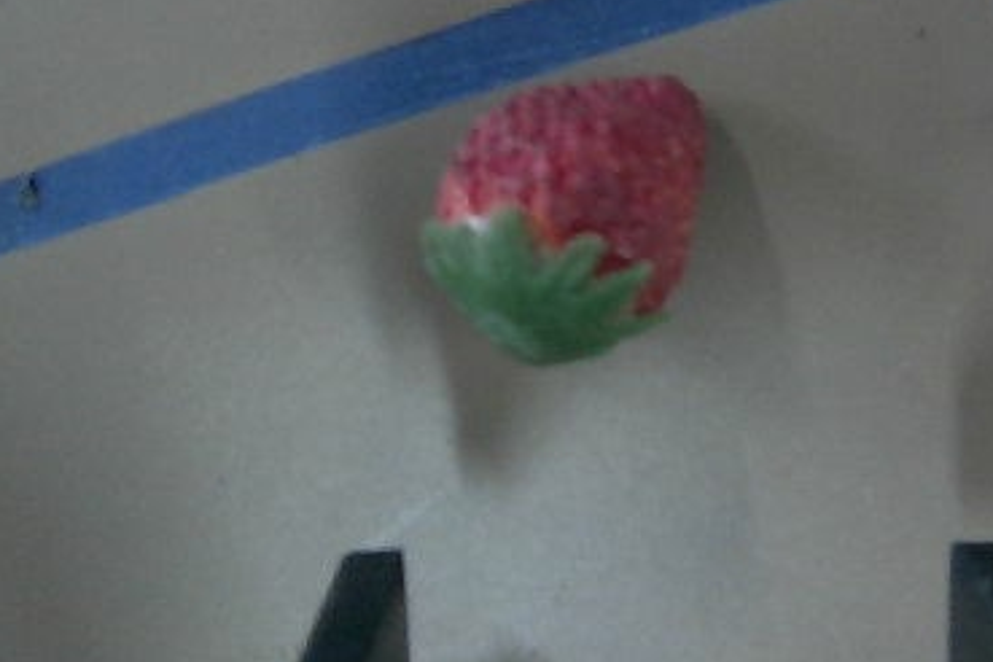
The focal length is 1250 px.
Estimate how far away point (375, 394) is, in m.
0.173
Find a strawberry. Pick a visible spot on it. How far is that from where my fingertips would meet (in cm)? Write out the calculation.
Where the fingertips would meet: pixel (674, 605), depth ≈ 16.0 cm
Strawberry: pixel (555, 243), depth ≈ 13.8 cm
Forward = object depth − fingertip depth = 13.8 − 16.0 = -2.2 cm
Right of the fingertips ≈ -1.5 cm
Down from the fingertips ≈ -4.8 cm
Total distance = √(forward² + right² + down²) = √((-2.2)² + (-1.5)² + (-4.8)²) = 5.5 cm
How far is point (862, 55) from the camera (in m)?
0.162
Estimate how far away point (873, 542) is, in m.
0.170
